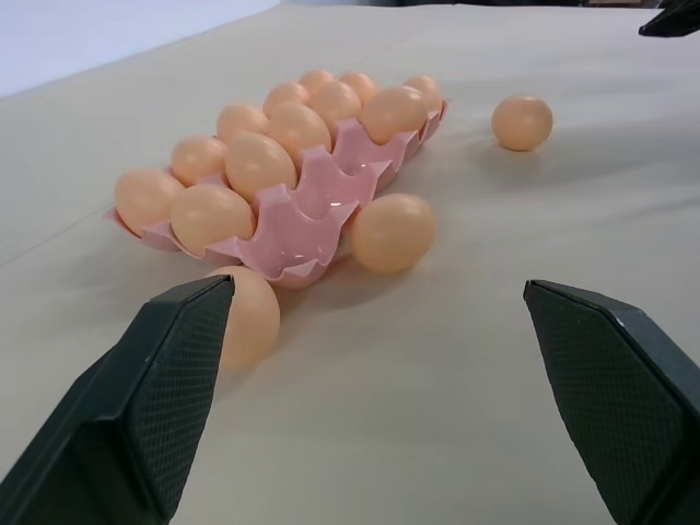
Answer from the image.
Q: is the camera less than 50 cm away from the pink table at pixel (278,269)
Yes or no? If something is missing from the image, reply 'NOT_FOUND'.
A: NOT_FOUND
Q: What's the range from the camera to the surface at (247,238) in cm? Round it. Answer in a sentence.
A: The image puts the surface at (247,238) at a depth of 22 cm.
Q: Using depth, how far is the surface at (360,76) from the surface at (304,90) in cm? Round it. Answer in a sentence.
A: A string stretched from the surface at (360,76) to the surface at (304,90) would measure 5 cm.
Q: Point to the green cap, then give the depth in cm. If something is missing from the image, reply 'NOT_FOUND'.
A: NOT_FOUND
